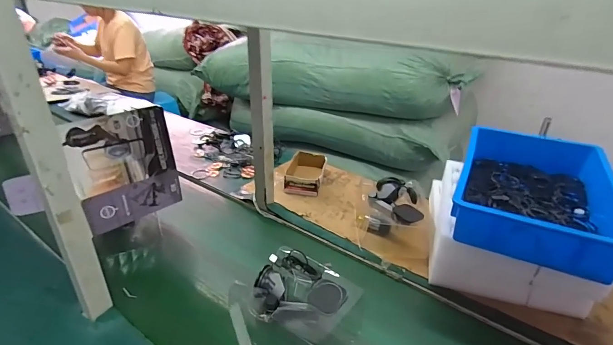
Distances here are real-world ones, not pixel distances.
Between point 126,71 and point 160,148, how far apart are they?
1.563m

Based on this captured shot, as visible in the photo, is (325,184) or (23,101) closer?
(23,101)

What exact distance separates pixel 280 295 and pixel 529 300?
0.467m

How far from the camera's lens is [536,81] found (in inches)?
84.87

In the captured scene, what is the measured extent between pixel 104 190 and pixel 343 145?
54.74 inches

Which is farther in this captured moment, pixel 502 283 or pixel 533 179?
pixel 533 179

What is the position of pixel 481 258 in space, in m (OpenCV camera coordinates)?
(0.340, 0.167, 0.683)

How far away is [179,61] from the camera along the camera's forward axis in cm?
242.3

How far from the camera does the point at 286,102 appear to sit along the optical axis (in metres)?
1.978

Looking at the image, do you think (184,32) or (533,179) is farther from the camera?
(184,32)

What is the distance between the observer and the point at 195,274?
2.695 ft

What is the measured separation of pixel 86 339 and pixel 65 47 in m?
2.030

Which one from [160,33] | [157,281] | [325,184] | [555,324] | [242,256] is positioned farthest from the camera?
[160,33]

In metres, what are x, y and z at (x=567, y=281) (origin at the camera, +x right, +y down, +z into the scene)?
(0.462, 0.193, 0.623)

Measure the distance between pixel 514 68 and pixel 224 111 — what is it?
1.941 metres

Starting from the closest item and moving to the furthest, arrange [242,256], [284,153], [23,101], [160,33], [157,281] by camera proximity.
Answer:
[23,101]
[157,281]
[242,256]
[284,153]
[160,33]

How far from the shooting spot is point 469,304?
712 millimetres

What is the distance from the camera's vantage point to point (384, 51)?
5.375ft

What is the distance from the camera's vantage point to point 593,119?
1.902 meters

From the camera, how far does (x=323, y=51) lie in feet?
5.995

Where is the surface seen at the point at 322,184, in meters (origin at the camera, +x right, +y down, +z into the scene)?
(0.049, 0.037, 1.073)

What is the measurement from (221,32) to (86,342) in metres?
2.344

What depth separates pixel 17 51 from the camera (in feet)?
1.421
